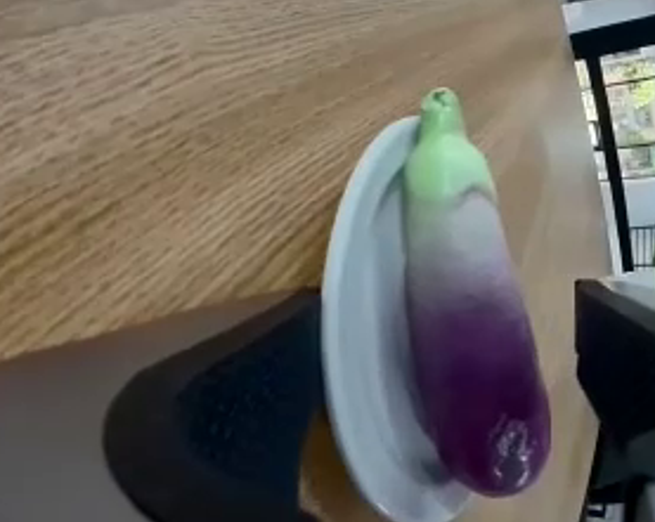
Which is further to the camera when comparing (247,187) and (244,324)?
(247,187)

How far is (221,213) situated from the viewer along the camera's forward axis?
0.325 feet

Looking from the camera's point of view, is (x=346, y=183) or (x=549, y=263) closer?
(x=346, y=183)

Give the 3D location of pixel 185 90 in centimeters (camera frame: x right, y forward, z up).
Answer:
(-3.8, 8.7, 4.0)

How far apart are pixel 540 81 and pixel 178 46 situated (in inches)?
13.73

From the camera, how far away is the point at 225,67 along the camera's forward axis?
0.092m

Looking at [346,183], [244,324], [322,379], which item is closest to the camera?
[244,324]

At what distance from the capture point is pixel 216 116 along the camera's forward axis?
0.306ft

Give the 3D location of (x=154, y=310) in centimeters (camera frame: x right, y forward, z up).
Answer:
(-4.1, 9.1, -1.3)

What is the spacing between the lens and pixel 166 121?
86 mm

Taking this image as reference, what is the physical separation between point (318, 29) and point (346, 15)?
17mm

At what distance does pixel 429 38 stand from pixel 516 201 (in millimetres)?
144

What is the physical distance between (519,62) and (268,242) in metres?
0.274

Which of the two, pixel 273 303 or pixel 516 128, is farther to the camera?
pixel 516 128

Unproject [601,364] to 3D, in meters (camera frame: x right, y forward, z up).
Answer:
(0.060, 0.072, -0.030)

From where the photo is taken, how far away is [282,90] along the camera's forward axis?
105 mm

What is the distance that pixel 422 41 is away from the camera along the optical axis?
0.147 meters

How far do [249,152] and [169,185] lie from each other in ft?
0.079

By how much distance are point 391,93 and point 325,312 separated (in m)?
0.094

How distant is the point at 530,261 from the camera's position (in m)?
0.262

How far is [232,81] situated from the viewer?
0.094 meters

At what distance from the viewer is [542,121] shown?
28.6 cm

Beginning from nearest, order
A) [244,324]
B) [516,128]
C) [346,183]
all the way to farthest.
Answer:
[244,324] < [346,183] < [516,128]
